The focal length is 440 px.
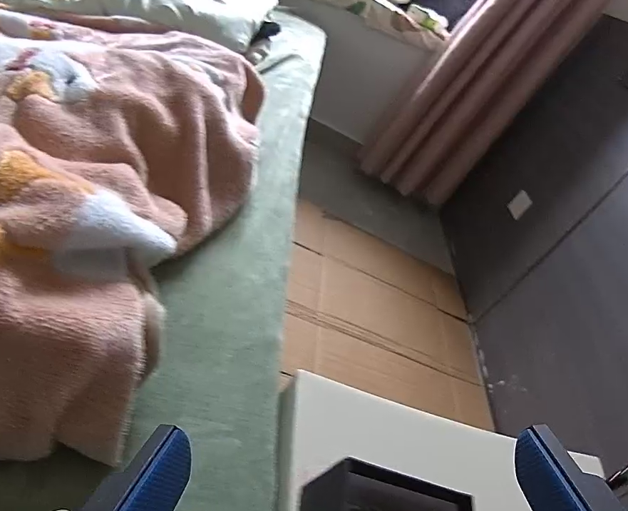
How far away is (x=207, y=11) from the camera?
630mm

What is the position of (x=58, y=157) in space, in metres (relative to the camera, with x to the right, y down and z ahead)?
(-0.180, -0.073, 0.267)

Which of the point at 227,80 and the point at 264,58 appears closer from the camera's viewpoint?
the point at 227,80

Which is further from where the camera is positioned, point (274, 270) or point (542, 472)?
point (274, 270)

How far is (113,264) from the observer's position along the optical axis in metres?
0.249

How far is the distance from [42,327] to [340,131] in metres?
1.690

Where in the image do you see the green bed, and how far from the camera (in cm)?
(219, 310), 34.2 cm

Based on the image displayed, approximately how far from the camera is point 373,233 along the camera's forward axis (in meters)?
1.497

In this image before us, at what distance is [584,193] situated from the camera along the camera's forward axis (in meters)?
1.118

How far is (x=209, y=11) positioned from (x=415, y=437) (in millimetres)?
685

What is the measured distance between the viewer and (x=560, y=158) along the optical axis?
1.276 m

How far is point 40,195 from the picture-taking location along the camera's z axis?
19.7 cm

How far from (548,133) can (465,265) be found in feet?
1.945

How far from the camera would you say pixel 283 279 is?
422mm

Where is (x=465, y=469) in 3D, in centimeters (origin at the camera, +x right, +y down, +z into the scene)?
(13.4, 19.0, 34.2)

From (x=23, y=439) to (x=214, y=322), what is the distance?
17.8cm

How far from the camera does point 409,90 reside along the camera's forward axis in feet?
5.055

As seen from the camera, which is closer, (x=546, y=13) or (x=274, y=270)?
(x=274, y=270)
